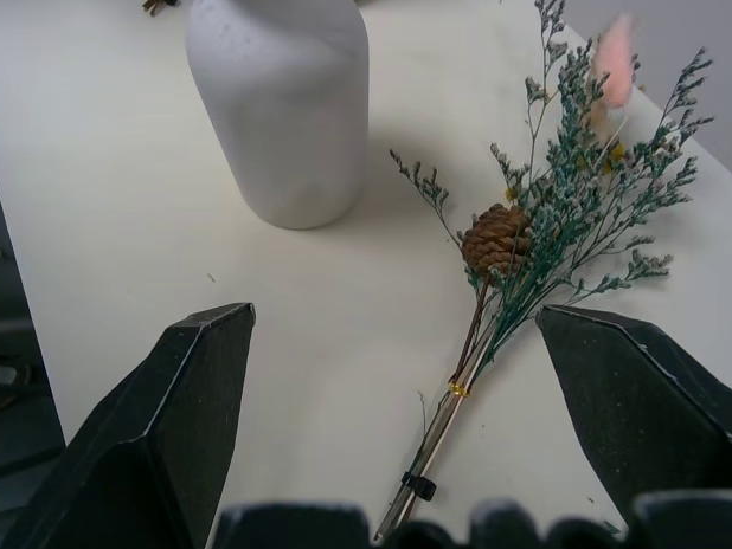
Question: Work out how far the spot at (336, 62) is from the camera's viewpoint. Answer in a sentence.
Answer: Relative to the camera, the spot at (336, 62) sits at a depth of 187 mm.

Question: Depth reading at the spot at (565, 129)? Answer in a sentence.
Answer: The spot at (565, 129) sits 270 mm from the camera.

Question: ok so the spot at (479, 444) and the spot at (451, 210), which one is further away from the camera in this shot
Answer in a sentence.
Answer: Comparing how far the spot at (479, 444) and the spot at (451, 210) are from the camera, the farther is the spot at (451, 210).

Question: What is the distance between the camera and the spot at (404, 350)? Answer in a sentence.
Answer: From the lens, the spot at (404, 350) is about 237 mm away.

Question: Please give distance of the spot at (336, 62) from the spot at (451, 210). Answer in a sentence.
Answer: Between the spot at (336, 62) and the spot at (451, 210), the distance is 117 mm.

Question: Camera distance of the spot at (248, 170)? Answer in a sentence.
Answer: Relative to the camera, the spot at (248, 170) sits at a depth of 238 mm.

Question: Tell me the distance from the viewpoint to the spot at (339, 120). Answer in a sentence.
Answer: The spot at (339, 120) is at a depth of 211 mm.

